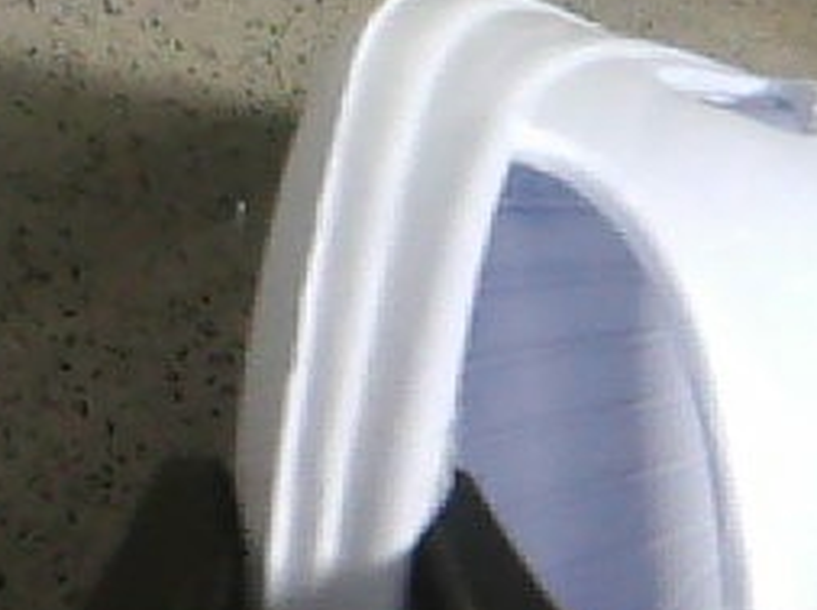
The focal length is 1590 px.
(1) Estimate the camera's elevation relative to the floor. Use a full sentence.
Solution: The camera is 19.1cm above the floor.
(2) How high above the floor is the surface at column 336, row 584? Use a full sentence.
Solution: The surface at column 336, row 584 is 12.4cm above the floor.
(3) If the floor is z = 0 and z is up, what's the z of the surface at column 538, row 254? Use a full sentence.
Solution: Relative to the floor, the height of the surface at column 538, row 254 is 10.3cm.
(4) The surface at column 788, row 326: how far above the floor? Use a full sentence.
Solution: The surface at column 788, row 326 is 12.9cm above the floor.
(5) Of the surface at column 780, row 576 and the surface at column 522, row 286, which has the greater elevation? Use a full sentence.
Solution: The one that's higher is the surface at column 780, row 576.
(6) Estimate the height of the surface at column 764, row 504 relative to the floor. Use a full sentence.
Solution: The surface at column 764, row 504 is 12.6cm above the floor.
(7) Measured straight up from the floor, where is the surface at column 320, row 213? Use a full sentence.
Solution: The surface at column 320, row 213 is 11.8cm above the floor.
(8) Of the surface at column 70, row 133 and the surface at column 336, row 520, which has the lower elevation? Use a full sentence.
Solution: Of the surface at column 70, row 133 and the surface at column 336, row 520, the surface at column 70, row 133 is lower.
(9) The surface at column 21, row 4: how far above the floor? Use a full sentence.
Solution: Measured up from the floor, the surface at column 21, row 4 is at 0.0cm.
